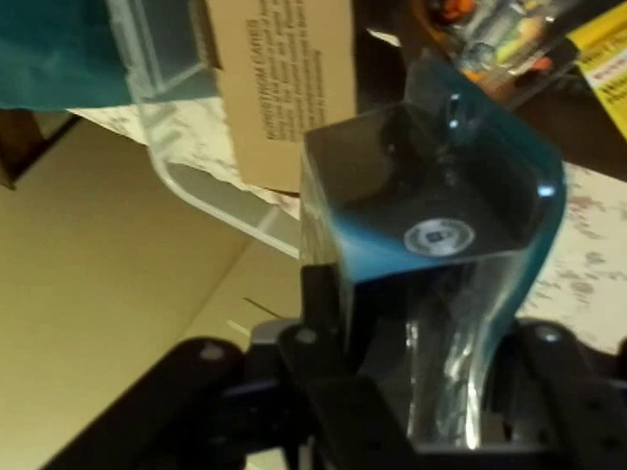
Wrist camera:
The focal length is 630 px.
estimated depth of the surface at x=569, y=51 ... 44.4 cm
the surface at x=12, y=1 depth from viewpoint ... 39.2 cm
the surface at x=249, y=226 or the surface at x=86, y=145 farther away ... the surface at x=86, y=145
3D distance between the surface at x=249, y=226 and the surface at x=53, y=306 ... 170.3 cm
the surface at x=24, y=283 distance from lens ... 203.5 cm
the surface at x=195, y=352 depth (from camera) ... 11.8 cm
